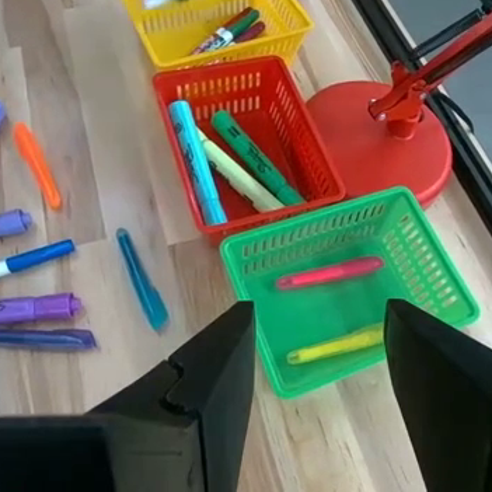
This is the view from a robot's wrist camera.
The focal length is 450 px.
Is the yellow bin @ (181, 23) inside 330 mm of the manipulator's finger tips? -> No.
